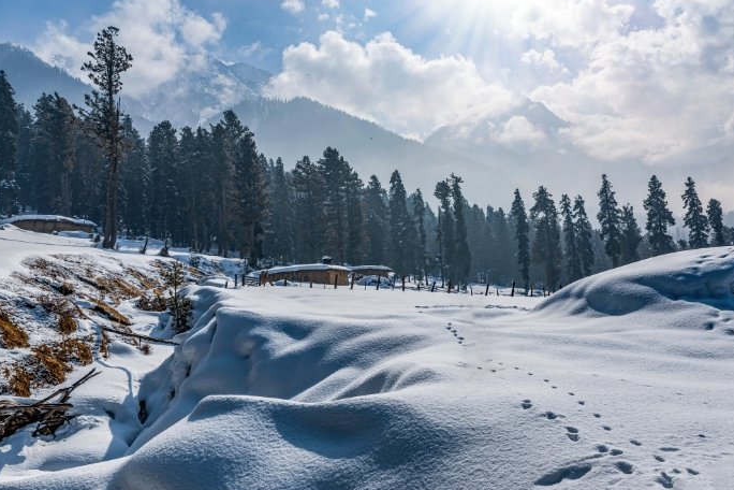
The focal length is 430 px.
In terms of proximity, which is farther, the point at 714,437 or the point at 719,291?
the point at 719,291

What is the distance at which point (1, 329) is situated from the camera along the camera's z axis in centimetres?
829

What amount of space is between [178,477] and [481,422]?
1786 millimetres

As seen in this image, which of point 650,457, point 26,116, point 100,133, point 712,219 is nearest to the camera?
point 650,457

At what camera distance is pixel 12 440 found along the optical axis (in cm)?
623

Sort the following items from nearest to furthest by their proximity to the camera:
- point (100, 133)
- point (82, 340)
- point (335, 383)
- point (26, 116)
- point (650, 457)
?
point (650, 457) → point (335, 383) → point (82, 340) → point (100, 133) → point (26, 116)

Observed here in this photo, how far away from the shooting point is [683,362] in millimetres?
4405

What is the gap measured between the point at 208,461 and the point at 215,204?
49894mm

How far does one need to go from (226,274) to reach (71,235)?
1388 centimetres

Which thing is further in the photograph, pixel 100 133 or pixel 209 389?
pixel 100 133

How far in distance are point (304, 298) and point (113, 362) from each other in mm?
4551

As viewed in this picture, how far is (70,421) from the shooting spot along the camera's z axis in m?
6.77

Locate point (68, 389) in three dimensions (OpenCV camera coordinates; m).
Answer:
(-4.68, 2.26, 6.81)

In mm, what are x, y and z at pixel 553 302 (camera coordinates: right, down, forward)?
(3528, 1086, 8132)

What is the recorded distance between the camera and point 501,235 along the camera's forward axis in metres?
77.0

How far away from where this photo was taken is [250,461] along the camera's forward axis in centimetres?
251

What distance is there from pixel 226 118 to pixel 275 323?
4707 cm

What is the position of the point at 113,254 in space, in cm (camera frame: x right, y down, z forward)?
(-1135, 40, 1936)

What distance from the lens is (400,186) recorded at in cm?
6379

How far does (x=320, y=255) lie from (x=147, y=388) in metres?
44.9

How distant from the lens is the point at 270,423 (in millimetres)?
2831

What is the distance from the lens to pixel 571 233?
54.4 m

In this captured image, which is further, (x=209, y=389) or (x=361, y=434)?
(x=209, y=389)
